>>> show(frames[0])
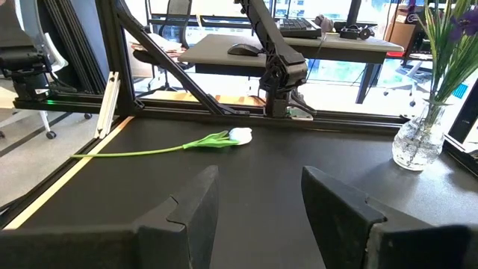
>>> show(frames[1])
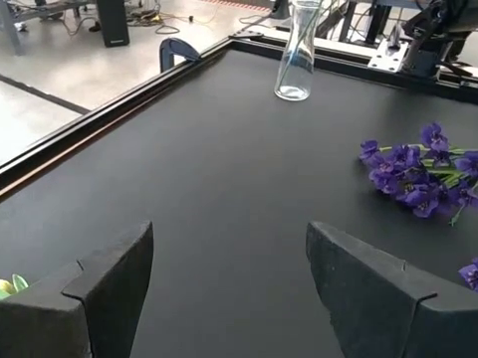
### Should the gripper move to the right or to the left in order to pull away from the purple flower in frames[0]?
left

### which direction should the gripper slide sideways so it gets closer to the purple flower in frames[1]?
right

